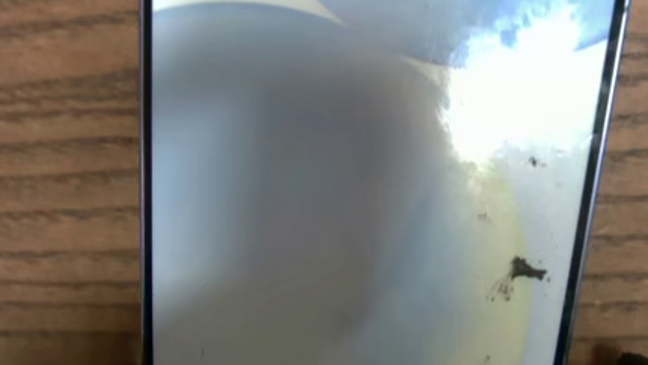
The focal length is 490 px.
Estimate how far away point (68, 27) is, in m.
0.085
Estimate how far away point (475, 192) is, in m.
0.079
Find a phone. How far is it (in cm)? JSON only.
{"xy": [379, 91], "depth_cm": 7.6}
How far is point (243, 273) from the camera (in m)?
0.082
